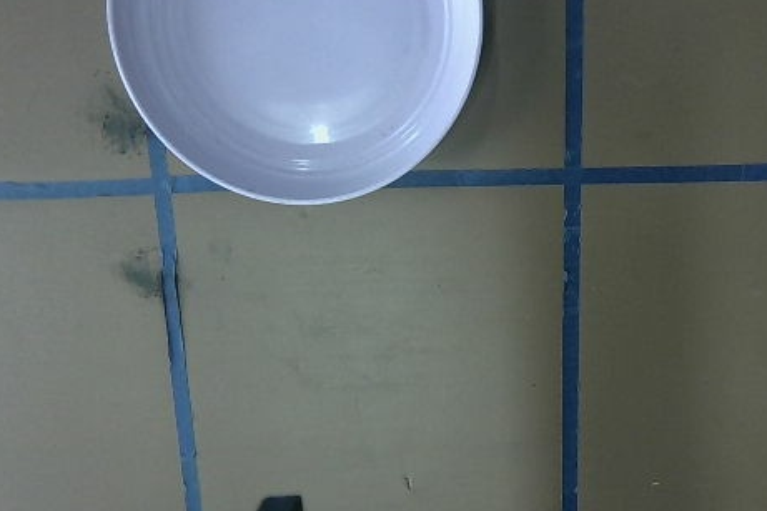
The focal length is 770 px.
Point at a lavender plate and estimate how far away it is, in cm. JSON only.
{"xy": [295, 15], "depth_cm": 42.4}
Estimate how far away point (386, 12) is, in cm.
42.3
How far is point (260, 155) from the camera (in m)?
0.433
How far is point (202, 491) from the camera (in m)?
0.488
